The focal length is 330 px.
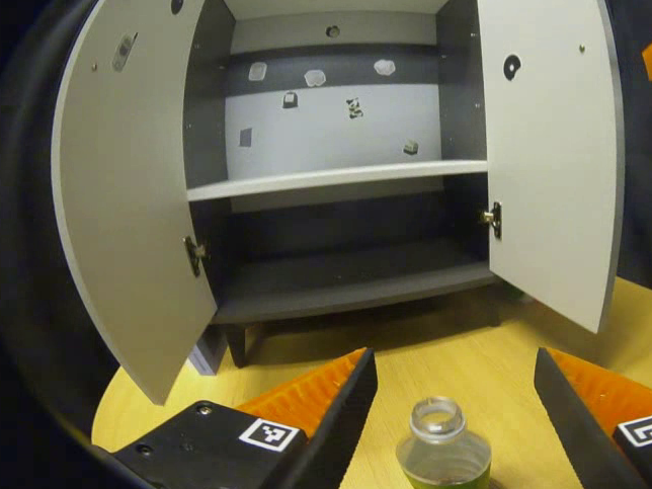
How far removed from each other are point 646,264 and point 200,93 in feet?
4.522

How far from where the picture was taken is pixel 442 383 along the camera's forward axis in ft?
1.287

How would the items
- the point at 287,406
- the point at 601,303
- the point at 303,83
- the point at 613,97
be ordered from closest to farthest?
1. the point at 287,406
2. the point at 613,97
3. the point at 601,303
4. the point at 303,83

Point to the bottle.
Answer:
[444, 457]

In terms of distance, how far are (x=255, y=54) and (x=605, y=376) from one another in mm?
803

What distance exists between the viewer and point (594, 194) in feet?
0.707

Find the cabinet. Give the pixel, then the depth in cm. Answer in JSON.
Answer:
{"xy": [343, 99], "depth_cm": 65.2}

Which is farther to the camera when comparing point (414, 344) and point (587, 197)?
point (414, 344)

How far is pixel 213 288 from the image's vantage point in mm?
491

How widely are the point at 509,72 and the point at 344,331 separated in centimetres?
54.5

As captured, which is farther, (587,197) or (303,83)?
(303,83)

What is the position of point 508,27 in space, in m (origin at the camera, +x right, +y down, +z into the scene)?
(0.210, -0.331, 0.287)

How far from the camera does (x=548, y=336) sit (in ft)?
1.358

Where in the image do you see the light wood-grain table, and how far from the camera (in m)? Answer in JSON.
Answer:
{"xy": [455, 352], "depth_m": 0.451}

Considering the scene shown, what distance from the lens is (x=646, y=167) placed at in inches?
23.71

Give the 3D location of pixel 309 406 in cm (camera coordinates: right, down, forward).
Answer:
(-1.2, 6.5, 10.5)

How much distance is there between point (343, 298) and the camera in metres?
0.472

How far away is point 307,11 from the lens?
576 mm

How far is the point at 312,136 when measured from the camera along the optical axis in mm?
675

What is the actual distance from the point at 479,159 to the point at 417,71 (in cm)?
33.8
